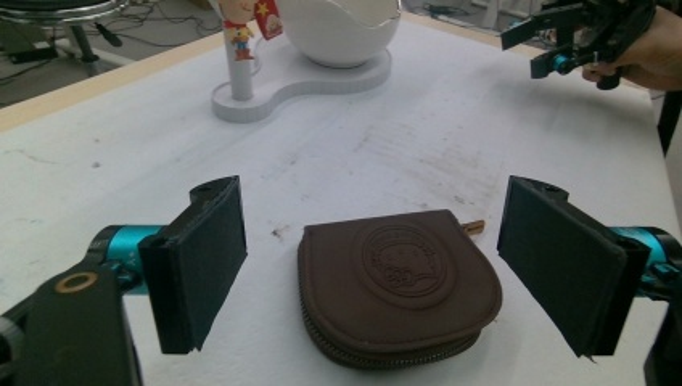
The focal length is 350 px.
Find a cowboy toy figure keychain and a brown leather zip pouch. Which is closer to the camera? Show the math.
Cowboy toy figure keychain: pixel (237, 20), depth ≈ 27.0 cm
Brown leather zip pouch: pixel (401, 290), depth ≈ 17.9 cm
Compare the depths: 17.9 < 27.0
Closer: brown leather zip pouch
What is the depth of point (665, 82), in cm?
37.6
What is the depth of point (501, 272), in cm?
22.6
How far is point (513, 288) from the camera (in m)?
0.22
